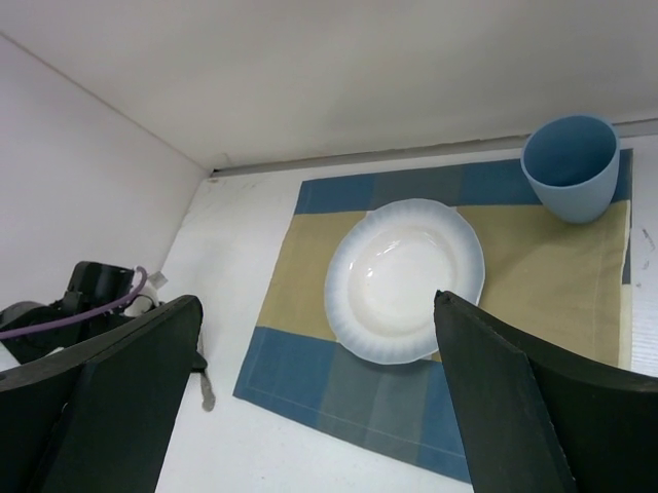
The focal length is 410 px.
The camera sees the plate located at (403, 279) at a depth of 51 centimeters.
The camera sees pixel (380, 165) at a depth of 63 centimeters.
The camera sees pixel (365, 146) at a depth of 66 centimeters.
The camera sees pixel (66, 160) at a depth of 74 centimeters.
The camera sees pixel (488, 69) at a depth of 45 centimeters.
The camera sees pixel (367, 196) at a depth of 61 centimeters.
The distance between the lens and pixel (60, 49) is 66 centimeters.
